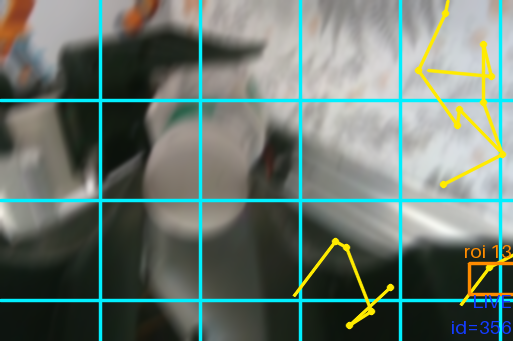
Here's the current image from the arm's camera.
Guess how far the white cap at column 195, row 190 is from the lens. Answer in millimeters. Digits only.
143
